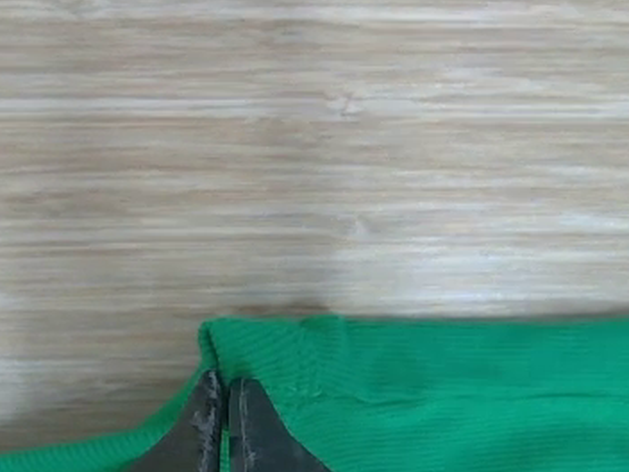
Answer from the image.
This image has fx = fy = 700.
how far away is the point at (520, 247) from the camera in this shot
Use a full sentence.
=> The range from the camera to the point at (520, 247) is 18.0 cm.
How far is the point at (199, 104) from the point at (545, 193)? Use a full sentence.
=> Going straight from the point at (199, 104) to the point at (545, 193) covers 8.8 cm.
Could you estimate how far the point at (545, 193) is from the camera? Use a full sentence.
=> In camera coordinates, the point at (545, 193) has a depth of 18.1 cm.
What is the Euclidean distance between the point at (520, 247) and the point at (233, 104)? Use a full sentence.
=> From the point at (520, 247) to the point at (233, 104) it is 7.9 cm.
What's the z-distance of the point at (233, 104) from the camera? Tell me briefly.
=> The camera depth at the point at (233, 104) is 16.9 cm.
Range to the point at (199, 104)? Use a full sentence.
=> The range from the camera to the point at (199, 104) is 16.8 cm.
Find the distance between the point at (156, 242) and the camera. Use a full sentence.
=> Seen from the camera, the point at (156, 242) lies at a depth of 16.7 cm.
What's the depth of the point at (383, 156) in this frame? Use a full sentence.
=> The point at (383, 156) appears at a camera distance of 17.5 cm.
